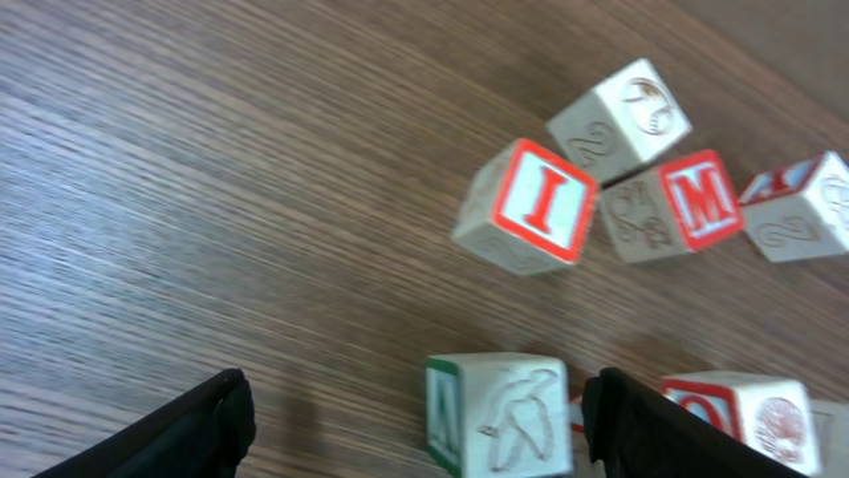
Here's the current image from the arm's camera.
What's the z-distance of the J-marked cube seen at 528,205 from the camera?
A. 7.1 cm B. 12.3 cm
B.
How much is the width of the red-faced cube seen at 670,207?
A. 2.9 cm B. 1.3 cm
A.
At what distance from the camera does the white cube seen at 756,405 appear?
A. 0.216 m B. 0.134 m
B.
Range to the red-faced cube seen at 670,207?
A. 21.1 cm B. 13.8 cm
B.
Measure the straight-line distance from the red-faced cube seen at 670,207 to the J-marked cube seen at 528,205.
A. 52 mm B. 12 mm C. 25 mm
A.
